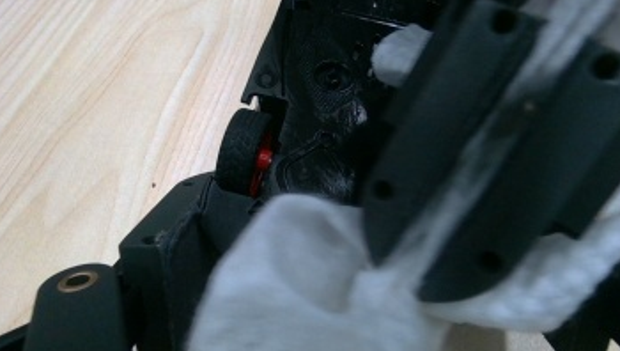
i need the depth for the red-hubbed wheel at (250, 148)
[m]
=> 0.079
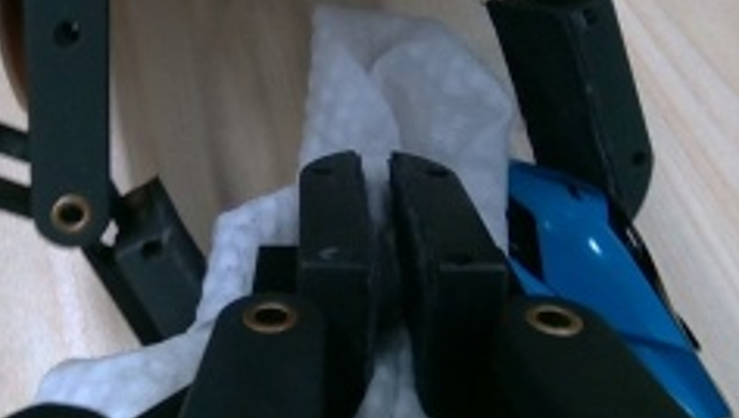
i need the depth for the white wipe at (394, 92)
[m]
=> 0.098
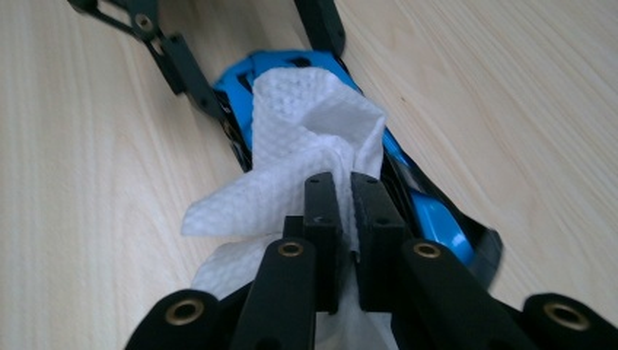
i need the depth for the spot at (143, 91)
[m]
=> 0.166
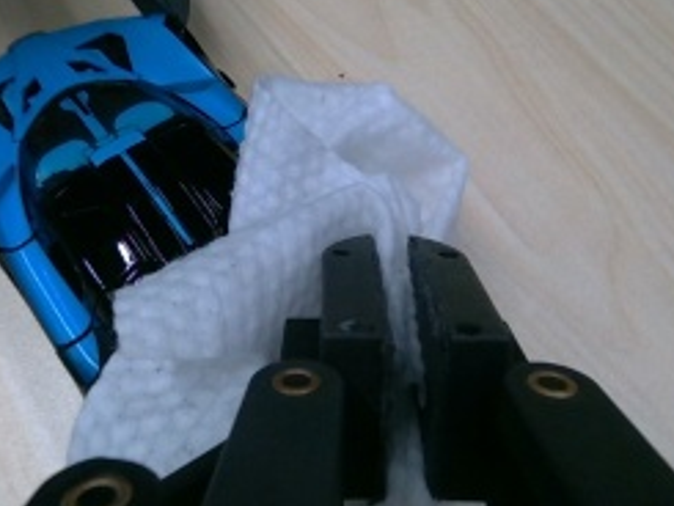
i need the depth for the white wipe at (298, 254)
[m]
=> 0.093
